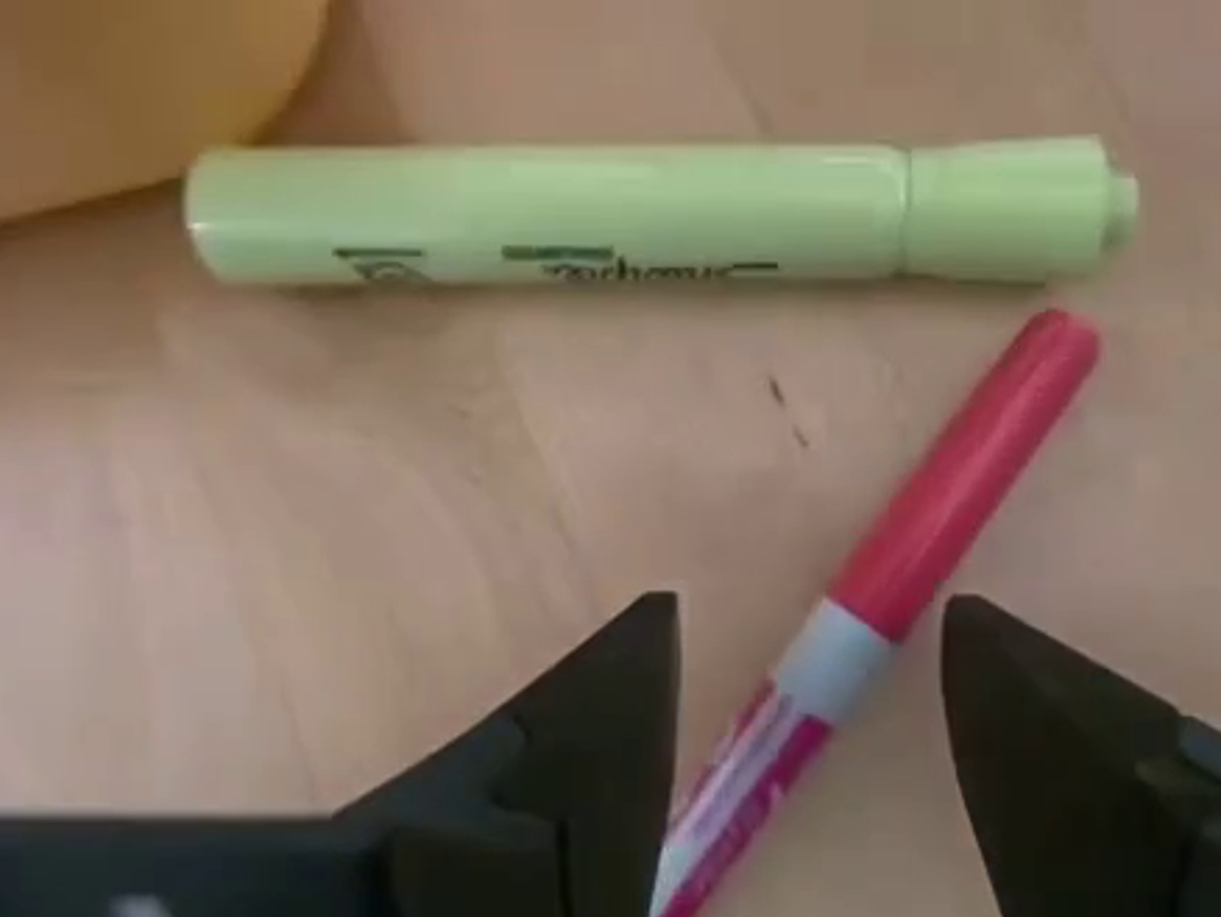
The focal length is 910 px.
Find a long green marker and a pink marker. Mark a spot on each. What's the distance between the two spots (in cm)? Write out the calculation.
Long green marker: pixel (991, 210), depth ≈ 11.1 cm
Pink marker: pixel (915, 544), depth ≈ 11.5 cm
Difference across the image ≈ 4.2 cm
Depth difference = 11.5 − 11.1 = 0.4 cm
Total distance = √(difference across the image² + depth difference²) = √(4.2² + 0.4²) = 4.2 cm
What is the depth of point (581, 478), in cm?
12.7
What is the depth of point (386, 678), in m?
0.13
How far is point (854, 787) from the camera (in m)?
0.12
